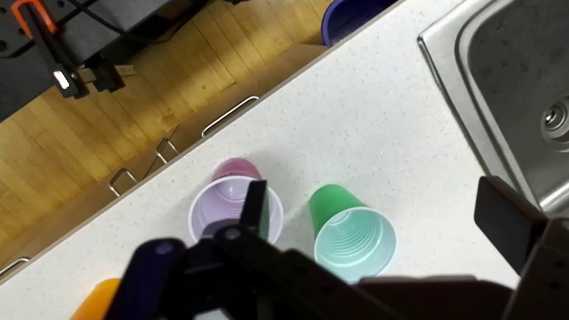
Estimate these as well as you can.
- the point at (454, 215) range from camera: 54.9cm
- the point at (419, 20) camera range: 46.0cm
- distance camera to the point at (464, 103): 49.9cm
